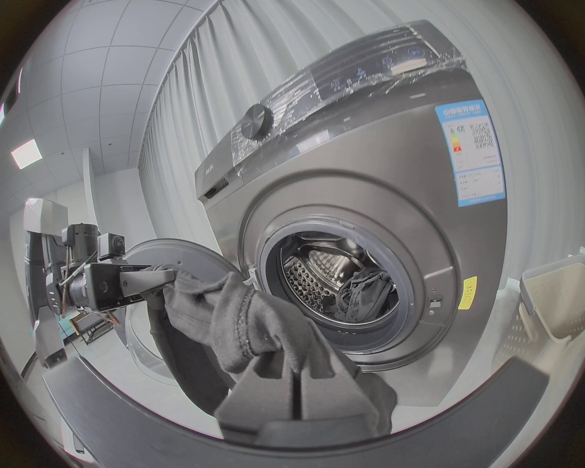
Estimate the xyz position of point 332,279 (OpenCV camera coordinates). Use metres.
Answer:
(0.163, 0.192, 0.634)

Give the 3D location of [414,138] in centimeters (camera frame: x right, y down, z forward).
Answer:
(13.1, -10.3, 12.8)

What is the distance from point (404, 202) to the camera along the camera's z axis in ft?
0.535

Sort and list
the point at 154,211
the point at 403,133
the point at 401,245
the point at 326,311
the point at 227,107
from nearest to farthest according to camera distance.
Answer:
1. the point at 403,133
2. the point at 401,245
3. the point at 326,311
4. the point at 227,107
5. the point at 154,211

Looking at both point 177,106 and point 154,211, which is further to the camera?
point 154,211

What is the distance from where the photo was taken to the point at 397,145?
0.466 ft

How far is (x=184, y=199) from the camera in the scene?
5.148 feet

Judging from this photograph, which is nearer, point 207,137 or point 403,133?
point 403,133

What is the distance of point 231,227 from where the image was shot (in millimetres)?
370

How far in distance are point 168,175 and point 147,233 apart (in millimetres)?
2559

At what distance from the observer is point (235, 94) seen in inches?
31.89

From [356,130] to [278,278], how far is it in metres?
0.366

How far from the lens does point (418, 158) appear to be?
0.442ft

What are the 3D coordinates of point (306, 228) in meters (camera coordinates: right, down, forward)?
(0.022, -0.008, 0.253)

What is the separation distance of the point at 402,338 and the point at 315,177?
1.039 ft

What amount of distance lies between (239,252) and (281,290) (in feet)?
0.503

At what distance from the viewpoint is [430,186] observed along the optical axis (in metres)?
0.137

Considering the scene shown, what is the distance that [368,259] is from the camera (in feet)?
1.636

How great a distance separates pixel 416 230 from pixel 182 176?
78.67 inches

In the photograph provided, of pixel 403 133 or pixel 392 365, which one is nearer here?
pixel 403 133

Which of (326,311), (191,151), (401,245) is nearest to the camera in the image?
(401,245)

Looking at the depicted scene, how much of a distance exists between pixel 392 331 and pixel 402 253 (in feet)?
0.508

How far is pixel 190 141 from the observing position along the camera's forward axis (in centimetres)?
118.6
